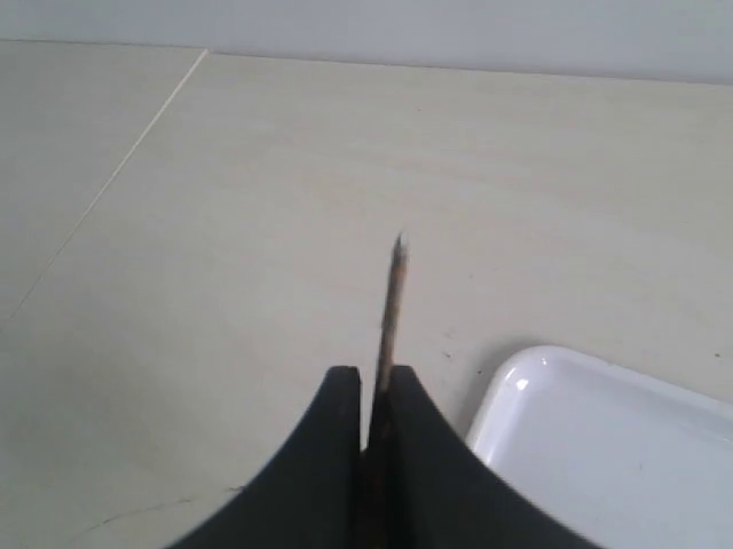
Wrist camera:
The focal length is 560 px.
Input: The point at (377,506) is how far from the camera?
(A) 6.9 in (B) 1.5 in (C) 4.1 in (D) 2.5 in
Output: C
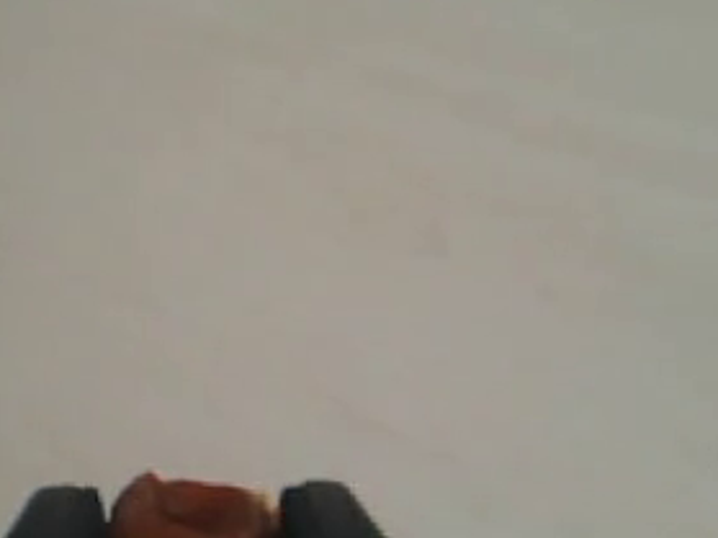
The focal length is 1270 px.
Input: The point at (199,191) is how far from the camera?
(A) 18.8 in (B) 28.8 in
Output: A
